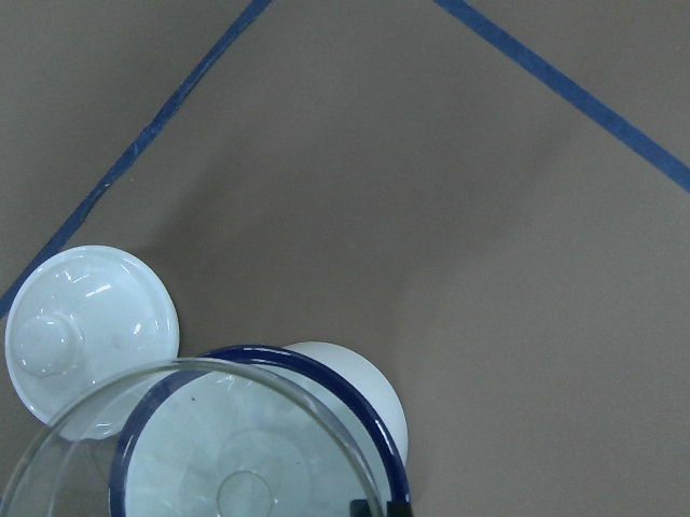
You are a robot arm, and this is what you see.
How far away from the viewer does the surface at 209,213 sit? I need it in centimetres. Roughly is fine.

About 29 cm.

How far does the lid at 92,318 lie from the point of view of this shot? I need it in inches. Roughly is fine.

About 11 in from the camera.

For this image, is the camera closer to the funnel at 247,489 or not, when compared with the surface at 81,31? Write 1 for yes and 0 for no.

1

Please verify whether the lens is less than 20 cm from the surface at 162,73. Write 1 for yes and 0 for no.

0

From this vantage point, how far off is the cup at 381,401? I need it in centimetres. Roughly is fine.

Roughly 25 cm from the viewpoint.

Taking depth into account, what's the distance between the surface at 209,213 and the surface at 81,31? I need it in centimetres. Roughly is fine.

Just about 15 cm.

